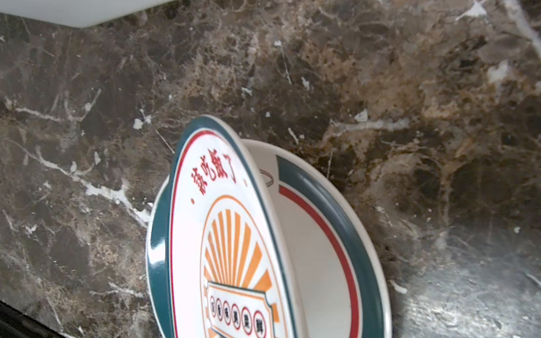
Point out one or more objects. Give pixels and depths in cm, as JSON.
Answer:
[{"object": "green-rimmed plate", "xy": [371, 298], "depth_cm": 15.8}]

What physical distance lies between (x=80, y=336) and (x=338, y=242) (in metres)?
0.328

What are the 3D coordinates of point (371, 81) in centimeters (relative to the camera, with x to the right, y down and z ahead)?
(5.2, -4.0, 16.5)

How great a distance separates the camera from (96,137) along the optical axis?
30.3cm

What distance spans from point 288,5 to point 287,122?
0.057 metres

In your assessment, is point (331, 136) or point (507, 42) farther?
point (331, 136)

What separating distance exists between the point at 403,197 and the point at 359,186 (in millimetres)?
24

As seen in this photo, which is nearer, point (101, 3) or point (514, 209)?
point (514, 209)

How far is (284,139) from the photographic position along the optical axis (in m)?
0.197

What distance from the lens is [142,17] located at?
0.257 m

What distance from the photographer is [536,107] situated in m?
0.126

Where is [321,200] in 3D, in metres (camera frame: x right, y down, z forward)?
(0.028, 0.016, 0.171)

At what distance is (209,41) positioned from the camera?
8.85 inches

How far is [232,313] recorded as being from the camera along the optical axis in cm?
15.7

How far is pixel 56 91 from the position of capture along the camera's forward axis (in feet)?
1.086

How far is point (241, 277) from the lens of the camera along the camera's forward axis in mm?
147

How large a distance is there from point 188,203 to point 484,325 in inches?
6.17

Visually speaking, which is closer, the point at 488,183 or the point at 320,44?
the point at 488,183
